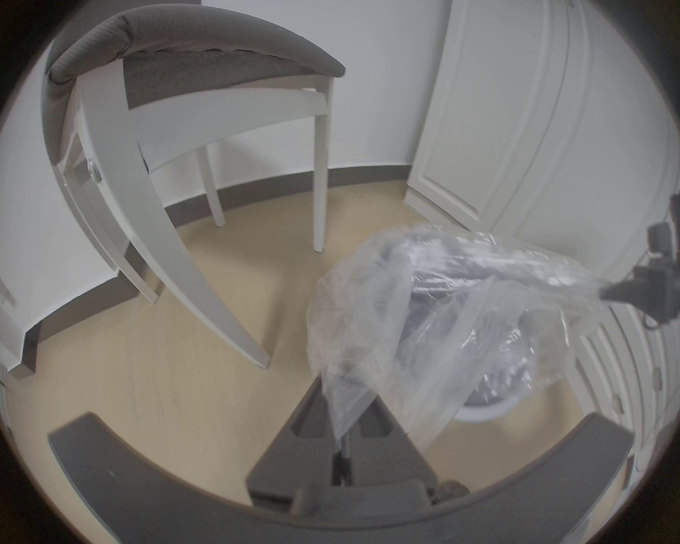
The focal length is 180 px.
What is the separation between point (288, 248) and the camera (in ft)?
1.74

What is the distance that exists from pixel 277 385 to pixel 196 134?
37.2cm

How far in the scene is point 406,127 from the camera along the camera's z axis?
72.7cm

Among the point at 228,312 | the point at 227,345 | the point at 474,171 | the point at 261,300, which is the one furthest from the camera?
the point at 474,171

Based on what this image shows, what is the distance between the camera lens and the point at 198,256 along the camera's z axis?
1.545 ft

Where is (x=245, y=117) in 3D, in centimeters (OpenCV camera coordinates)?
(-7.6, -12.4, 11.0)

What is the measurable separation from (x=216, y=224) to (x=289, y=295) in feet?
1.31

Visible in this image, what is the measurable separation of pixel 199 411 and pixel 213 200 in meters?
0.57

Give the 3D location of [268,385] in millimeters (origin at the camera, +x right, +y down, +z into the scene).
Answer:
(-134, 212, 298)

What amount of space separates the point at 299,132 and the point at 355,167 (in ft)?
1.04

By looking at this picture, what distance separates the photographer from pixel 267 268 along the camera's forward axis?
1.551 ft

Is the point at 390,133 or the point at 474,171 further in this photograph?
the point at 390,133

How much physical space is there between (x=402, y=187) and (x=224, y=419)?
1.13 m

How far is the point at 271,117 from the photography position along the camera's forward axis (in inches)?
5.41

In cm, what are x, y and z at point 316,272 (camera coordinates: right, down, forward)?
(-6.3, -0.1, 48.4)

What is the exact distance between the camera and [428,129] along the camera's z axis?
21.16 inches

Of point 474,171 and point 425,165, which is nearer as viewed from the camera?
point 474,171

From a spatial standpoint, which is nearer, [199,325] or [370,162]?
[199,325]

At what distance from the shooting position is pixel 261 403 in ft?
0.90

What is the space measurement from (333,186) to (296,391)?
0.81 meters

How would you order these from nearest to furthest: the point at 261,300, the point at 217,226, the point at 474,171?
1. the point at 261,300
2. the point at 474,171
3. the point at 217,226

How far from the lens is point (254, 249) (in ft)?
1.69

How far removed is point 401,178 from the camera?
3.187 ft
